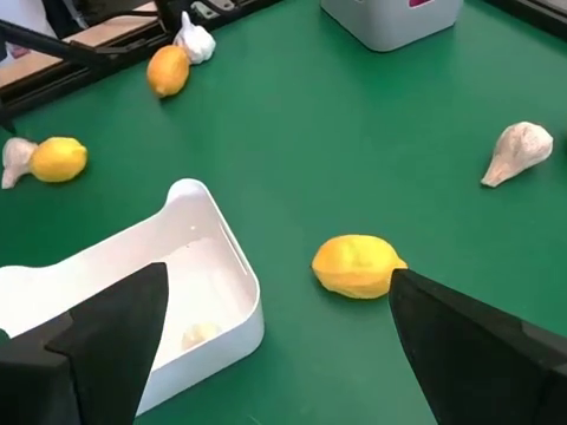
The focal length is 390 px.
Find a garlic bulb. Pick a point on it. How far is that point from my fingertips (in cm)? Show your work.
Where the fingertips would meet: at (285, 279), depth ≈ 10.9 cm
Garlic bulb: at (522, 151), depth ≈ 32.7 cm
Ahead = object depth − fingertip depth = 32.7 − 10.9 = 21.8 cm
Right of the fingertips ≈ 22.6 cm
Down from the fingertips ≈ -7.2 cm
Total distance = √(ahead² + right² + down²) = √(21.8² + 22.6² + (-7.2)²) = 32.2 cm
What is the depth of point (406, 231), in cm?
34.0
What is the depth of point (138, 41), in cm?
60.1
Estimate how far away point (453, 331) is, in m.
0.079
